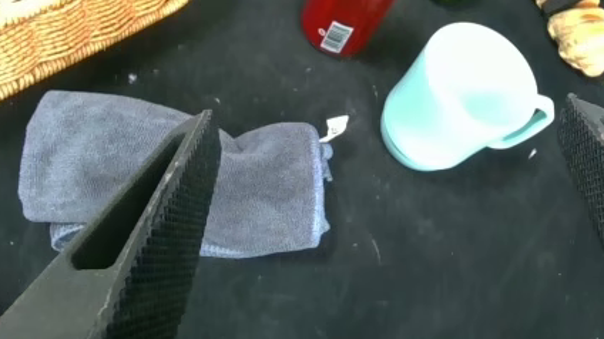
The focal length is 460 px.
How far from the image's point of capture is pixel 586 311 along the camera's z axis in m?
0.337

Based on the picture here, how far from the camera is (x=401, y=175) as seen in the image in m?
0.338

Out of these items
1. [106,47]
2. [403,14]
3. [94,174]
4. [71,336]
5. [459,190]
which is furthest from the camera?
[403,14]

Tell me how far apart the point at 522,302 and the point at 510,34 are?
9.86 inches

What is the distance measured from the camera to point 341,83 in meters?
0.352

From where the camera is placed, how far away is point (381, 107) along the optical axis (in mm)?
354

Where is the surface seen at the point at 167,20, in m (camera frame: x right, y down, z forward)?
(-0.095, -0.107, 0.333)

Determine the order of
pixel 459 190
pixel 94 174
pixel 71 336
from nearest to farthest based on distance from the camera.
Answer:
pixel 71 336 → pixel 94 174 → pixel 459 190

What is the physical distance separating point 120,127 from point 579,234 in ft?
1.145

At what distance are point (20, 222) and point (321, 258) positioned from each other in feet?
0.565

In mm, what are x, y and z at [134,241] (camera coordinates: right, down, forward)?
(-28, 12, 83)

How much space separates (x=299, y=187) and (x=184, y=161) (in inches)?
6.69

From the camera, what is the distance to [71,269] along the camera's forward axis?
0.079 meters

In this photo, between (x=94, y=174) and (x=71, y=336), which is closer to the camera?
(x=71, y=336)

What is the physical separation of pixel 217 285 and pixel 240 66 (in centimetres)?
15.2

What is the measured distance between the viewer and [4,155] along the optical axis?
28.0 centimetres

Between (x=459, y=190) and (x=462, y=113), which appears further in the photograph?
(x=459, y=190)

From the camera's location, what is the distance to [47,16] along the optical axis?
0.257 meters

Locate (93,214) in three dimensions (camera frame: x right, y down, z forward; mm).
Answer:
(-110, 23, 259)

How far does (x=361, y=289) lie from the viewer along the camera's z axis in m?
0.304

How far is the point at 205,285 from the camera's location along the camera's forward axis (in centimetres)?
28.5

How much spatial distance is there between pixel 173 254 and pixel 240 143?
206 millimetres
